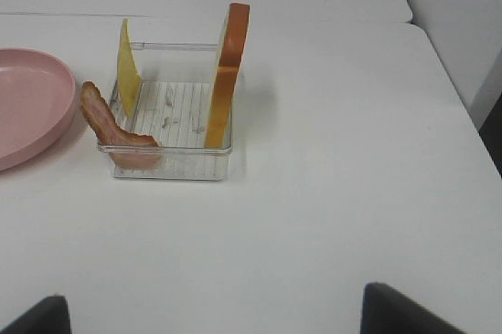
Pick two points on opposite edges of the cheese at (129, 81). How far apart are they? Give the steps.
Real size ≈ 9.0 cm
Edge pixels: (129, 39), (129, 116)
Apparent size = 116 − 39 = 77 px
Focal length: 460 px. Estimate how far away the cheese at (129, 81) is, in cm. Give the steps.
Distance = focal length × real size ÷ apparent size = 460 × 9.0 ÷ 77 = 53.8 cm
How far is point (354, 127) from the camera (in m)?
0.53
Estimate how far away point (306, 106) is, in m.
0.56
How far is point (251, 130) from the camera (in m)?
0.53
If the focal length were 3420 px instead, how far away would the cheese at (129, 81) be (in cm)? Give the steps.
Distance = focal length × real size ÷ apparent size = 3420 × 9.0 ÷ 77 = 399.7 cm
